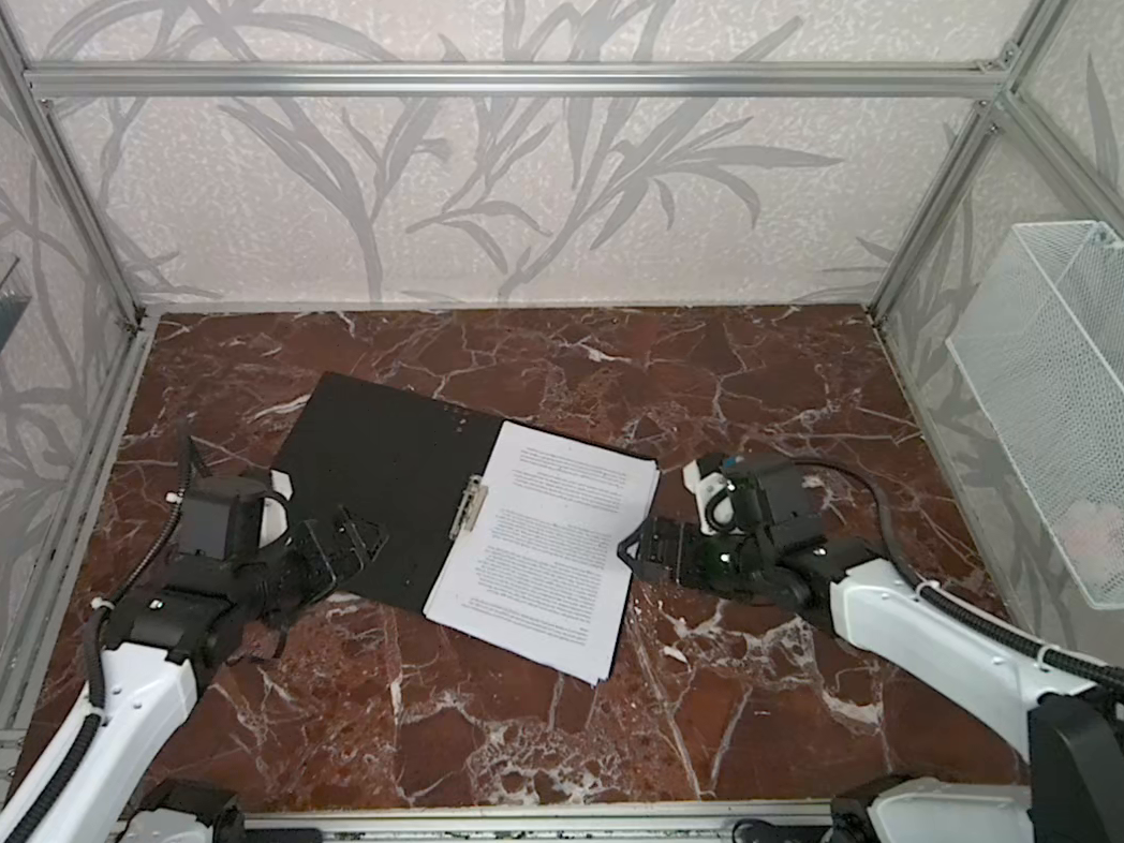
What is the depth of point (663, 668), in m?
0.890
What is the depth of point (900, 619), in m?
0.565
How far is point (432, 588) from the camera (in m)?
0.932
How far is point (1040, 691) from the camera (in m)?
0.463
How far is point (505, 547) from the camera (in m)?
0.969
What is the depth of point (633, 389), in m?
1.141
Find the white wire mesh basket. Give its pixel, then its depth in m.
(1110, 457), 0.814 m
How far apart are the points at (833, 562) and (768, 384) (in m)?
0.563
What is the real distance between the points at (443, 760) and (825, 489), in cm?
59.4
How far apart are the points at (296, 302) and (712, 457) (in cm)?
71.9
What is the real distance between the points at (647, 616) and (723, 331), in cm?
49.0
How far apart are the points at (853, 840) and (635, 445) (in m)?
0.524
